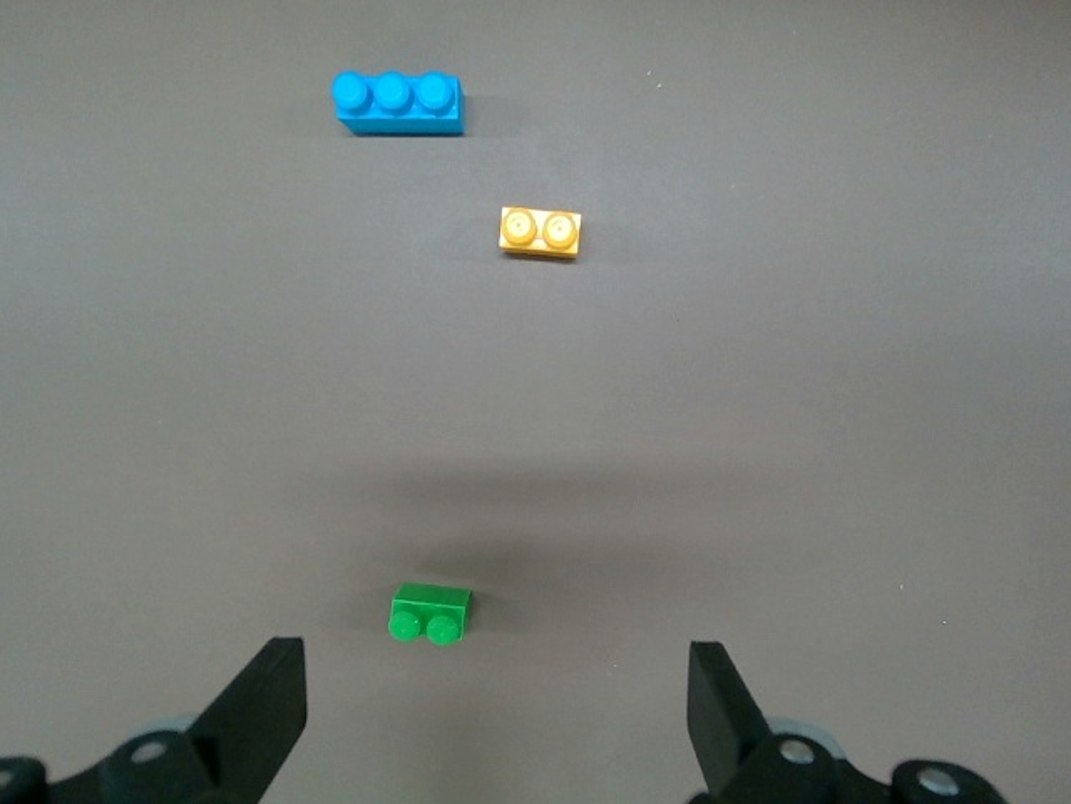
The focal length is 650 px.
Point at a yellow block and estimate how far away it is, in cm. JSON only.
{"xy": [541, 230], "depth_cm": 49.8}
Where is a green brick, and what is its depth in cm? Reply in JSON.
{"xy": [432, 613], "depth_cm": 54.5}
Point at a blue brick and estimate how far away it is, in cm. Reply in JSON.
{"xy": [399, 101], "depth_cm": 47.8}
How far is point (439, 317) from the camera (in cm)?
55.1
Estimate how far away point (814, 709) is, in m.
0.600
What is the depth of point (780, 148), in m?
0.531
